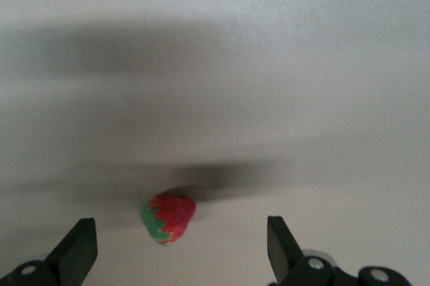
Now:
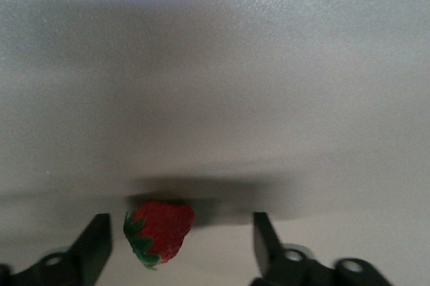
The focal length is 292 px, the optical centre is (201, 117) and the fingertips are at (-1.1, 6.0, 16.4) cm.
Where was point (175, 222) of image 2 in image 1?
[181, 209]
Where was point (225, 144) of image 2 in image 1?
[222, 134]
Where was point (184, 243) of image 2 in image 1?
[190, 224]
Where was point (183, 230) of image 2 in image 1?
[188, 215]
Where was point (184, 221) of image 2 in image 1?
[189, 209]
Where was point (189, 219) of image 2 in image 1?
[192, 207]
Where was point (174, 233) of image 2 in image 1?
[181, 217]
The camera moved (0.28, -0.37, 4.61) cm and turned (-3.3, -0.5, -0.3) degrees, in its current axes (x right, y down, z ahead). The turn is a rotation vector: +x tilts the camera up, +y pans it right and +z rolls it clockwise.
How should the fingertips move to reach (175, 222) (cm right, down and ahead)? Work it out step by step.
In image 1: (181, 209)
Lens distortion: small
Without the rotation = (181, 209) rotated by (3.3, 0.5, 0.3) degrees = (183, 191)
Disparity in y = 191 - 222 = -31 px
Pixels from centre = 191 - 117 = 74 px
Depth = (focal length · move down - pixels from centre · move ahead) / disparity = (292 · (-0.37) - 74 · 4.61) / (-31) = (-108.04 - 341.14) / (-31) = -449.18 / (-31) = 14.5 cm
Right of the camera = (x - centre x) · depth / focal length = (175 - 201) · 14.5 / 292 = -1.3 cm
Down from the camera = (y - centre y) · depth / focal length = (222 - 117) · 14.5 / 292 = 5.2 cm
From the fingertips = (right, down, depth) - fingertips = (-1.3, 5.2, 14.5) - (-1.1, 6.0, 16.4) = (-0.2, -0.8, -1.9) cm
Would the fingertips close on that exact spot? yes
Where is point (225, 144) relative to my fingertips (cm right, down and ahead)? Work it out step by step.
In image 1: (222, 134)
Lens distortion: too large to triangulate
Depth ≈ 14.9 cm
Right of the camera = (x - centre x) · depth / focal length = (225 - 201) · 14.9 / 292 = 1.2 cm
Down from the camera = (y - centre y) · depth / focal length = (144 - 117) · 14.9 / 292 = 1.4 cm
From the fingertips = (right, down, depth) - fingertips = (1.2, 1.4, 14.9) - (-1.1, 6.0, 16.4) = (2.3, -4.6, -1.5) cm
Would the fingertips close on that exact spot? no
